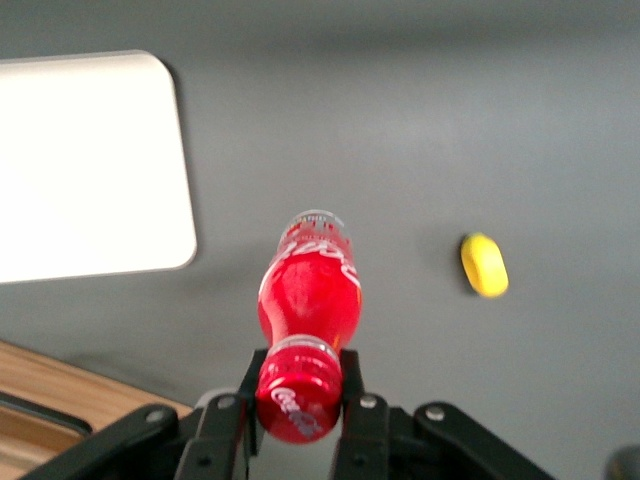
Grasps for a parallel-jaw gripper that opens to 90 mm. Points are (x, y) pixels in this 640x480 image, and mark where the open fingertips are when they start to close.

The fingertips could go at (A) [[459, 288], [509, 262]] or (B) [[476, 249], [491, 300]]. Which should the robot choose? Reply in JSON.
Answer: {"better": "A", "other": "finger_hits_object"}

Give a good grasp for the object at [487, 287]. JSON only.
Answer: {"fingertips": [[453, 272], [510, 263]]}

